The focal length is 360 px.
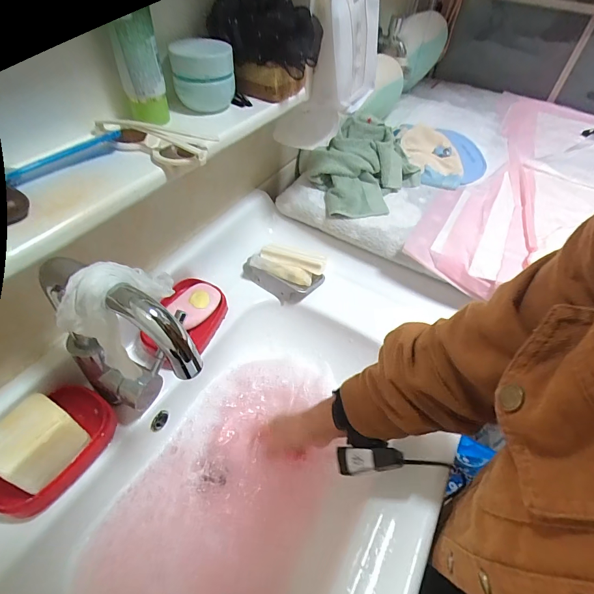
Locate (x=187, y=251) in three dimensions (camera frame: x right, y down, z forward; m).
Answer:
(-0.173, -0.073, 0.575)

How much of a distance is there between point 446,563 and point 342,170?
56.4 cm

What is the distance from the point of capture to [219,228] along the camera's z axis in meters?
0.612

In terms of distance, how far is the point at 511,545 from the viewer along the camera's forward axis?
19.7 centimetres

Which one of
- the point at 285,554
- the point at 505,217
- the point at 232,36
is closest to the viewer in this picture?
the point at 232,36

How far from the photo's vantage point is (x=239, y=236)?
2.079 ft

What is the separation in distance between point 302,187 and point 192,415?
43.1cm

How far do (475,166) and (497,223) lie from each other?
6.44 inches

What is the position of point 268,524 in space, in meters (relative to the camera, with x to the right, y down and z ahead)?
(-0.036, 0.288, 0.460)

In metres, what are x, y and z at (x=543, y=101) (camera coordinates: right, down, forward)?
(0.650, -0.515, 0.958)

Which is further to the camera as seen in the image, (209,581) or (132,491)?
(132,491)

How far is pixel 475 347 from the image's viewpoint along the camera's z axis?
27.1 cm

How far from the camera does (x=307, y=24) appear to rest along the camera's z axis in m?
0.412

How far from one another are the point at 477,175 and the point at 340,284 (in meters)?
0.364

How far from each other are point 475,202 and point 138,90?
1.887 ft

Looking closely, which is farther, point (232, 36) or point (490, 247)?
point (490, 247)

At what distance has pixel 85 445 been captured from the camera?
0.386 metres

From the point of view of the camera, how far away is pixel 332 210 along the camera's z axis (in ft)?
2.019

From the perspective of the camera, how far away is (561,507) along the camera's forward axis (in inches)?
6.38

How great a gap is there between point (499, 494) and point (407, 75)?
2.923 feet

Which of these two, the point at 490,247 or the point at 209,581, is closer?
the point at 209,581

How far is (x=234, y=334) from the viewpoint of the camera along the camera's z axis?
59.9 centimetres

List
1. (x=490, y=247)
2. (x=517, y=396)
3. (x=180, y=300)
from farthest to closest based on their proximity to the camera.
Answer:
(x=490, y=247) > (x=180, y=300) > (x=517, y=396)
